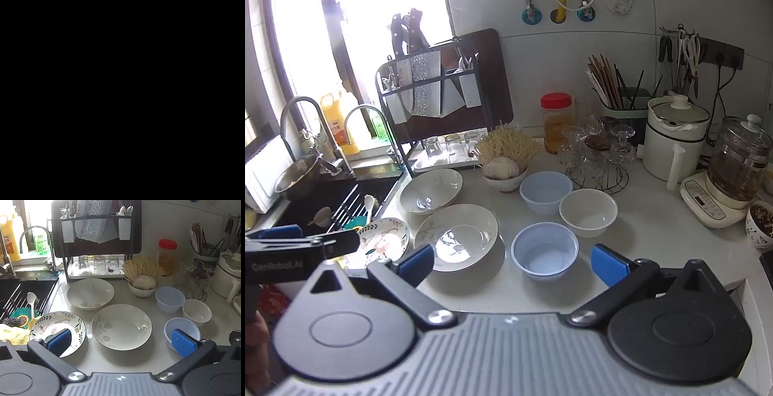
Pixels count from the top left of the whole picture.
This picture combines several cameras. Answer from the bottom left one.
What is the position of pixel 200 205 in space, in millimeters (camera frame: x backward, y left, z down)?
(-615, -407, -469)

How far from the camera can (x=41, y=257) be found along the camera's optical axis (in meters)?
0.80

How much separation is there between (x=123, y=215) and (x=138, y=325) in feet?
1.33

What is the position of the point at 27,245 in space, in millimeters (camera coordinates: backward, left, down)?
(-841, 607, -338)

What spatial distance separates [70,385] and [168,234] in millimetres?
807

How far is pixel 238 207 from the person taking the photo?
58.2cm

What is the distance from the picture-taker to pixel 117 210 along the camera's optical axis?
21.45 inches

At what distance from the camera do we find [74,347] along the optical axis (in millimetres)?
433

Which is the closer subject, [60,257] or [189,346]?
[189,346]

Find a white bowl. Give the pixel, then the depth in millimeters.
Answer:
(197, 311), 563 millimeters

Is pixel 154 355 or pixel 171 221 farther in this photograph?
pixel 171 221

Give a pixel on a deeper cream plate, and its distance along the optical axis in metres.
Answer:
[90, 293], 0.632 metres

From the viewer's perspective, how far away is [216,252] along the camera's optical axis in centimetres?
70.2

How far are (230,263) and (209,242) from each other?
0.24 m

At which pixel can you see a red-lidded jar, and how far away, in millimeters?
(167,255), 713 millimeters

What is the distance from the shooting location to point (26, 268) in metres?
0.79

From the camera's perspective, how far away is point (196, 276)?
0.55 metres

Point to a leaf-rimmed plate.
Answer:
(58, 328)

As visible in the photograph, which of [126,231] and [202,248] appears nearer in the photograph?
[126,231]

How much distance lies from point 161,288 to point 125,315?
0.639 ft

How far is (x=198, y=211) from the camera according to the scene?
25.10 inches
